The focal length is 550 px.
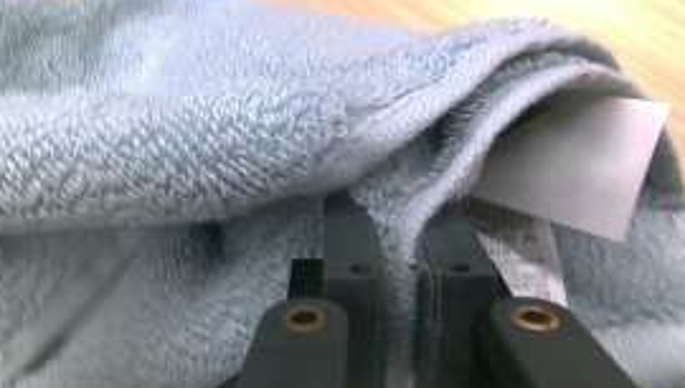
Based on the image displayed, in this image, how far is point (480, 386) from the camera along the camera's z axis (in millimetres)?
77

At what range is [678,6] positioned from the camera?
0.643ft

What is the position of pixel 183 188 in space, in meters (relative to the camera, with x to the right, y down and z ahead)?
(-0.027, -0.001, 0.093)

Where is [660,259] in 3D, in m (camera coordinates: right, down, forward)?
(0.070, 0.015, 0.121)

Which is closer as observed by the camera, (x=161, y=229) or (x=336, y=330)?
(x=336, y=330)

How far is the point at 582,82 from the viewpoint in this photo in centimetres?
11.1

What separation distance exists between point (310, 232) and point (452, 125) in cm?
3.4

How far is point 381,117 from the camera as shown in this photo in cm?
9.9

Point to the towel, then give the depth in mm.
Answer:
[115,148], 91 mm

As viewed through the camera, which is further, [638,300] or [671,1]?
[671,1]

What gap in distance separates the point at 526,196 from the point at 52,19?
0.16m

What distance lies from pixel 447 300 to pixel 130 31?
5.96 inches

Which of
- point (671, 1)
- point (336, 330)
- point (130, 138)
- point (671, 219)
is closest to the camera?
point (336, 330)

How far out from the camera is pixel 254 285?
11.1 centimetres

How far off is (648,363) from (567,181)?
0.132 feet

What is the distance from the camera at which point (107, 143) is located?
0.297ft

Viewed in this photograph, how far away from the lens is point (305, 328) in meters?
0.07

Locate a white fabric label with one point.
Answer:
[572,163]

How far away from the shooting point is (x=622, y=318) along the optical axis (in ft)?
0.40
